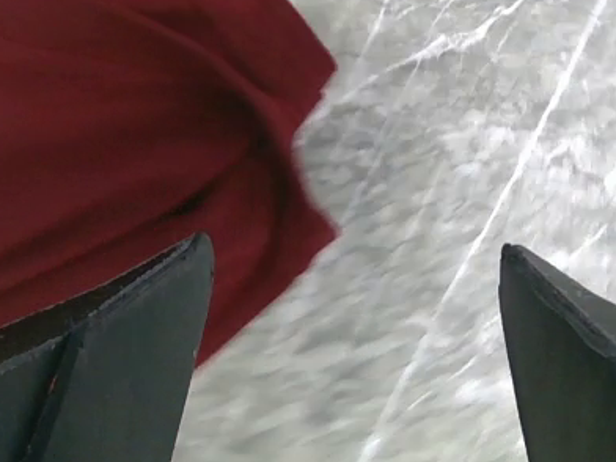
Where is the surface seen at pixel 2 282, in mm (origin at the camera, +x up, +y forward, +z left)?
(-12, 164, 76)

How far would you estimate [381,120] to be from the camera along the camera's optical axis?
251mm

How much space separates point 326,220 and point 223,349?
0.07m

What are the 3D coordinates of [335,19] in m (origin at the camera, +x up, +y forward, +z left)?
(0.080, 0.228, -0.010)

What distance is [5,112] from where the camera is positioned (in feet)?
0.50

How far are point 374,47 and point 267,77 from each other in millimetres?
51

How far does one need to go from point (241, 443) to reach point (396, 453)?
0.09 meters

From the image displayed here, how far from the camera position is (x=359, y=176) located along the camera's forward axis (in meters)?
0.26

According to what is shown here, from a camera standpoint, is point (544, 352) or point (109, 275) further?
point (109, 275)

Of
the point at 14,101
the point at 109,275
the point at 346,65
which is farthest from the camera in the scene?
the point at 346,65

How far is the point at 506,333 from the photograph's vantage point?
0.14 metres

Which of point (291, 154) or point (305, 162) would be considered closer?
point (291, 154)

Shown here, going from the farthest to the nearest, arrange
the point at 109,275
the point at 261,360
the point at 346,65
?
the point at 261,360, the point at 346,65, the point at 109,275

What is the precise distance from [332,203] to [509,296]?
128 millimetres

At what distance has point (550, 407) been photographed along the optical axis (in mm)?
103

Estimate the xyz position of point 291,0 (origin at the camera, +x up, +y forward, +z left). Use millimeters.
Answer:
(84, 219, 6)

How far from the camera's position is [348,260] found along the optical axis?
268mm

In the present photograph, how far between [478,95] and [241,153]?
12.8 centimetres

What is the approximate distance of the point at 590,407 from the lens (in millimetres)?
83

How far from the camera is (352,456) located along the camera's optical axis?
309mm

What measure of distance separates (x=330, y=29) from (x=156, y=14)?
72mm

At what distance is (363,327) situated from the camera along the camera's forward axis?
0.933ft

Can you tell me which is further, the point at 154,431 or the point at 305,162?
the point at 305,162
